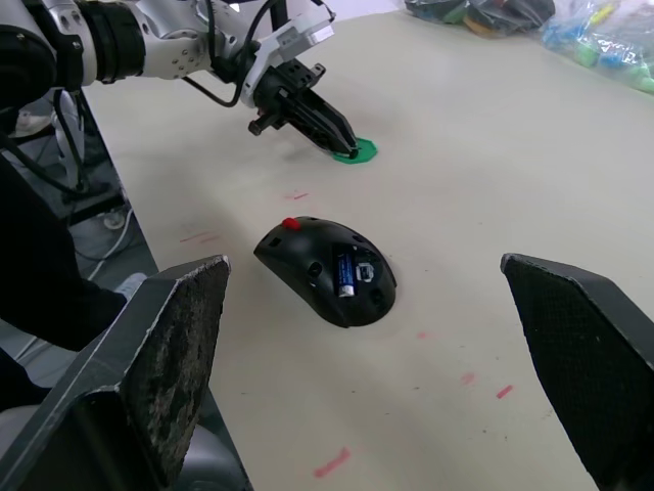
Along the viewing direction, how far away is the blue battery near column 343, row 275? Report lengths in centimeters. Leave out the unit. 25
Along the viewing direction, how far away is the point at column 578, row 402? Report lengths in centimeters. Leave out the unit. 7
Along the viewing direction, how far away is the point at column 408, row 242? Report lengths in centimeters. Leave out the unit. 31
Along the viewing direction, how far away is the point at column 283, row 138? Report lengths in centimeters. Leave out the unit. 44
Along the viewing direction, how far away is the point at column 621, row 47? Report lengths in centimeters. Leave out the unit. 55
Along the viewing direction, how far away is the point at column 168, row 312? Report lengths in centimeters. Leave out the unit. 7
